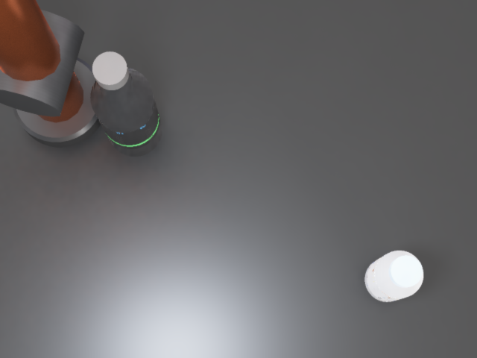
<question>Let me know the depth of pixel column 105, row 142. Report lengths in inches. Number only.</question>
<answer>40.7</answer>
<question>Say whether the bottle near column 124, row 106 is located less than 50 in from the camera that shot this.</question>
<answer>yes</answer>
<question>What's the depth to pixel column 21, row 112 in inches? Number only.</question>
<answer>39.5</answer>
